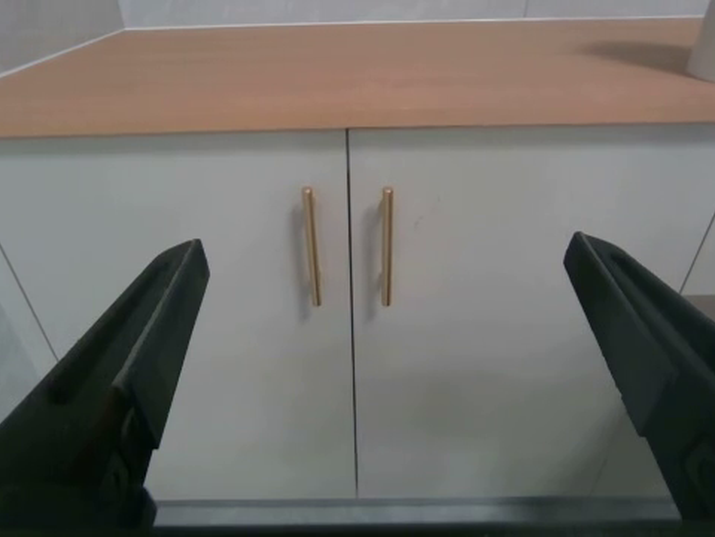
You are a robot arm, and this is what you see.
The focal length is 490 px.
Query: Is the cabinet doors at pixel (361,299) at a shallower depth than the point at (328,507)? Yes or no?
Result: yes
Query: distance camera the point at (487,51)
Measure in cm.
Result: That's 69 cm.
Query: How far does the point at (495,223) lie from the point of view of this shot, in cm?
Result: 53 cm or so.
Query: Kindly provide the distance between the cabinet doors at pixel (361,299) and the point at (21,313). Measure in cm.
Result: The distance is about 43 cm.
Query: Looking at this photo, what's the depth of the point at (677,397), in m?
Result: Around 0.08 m.
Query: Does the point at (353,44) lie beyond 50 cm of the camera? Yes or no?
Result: yes
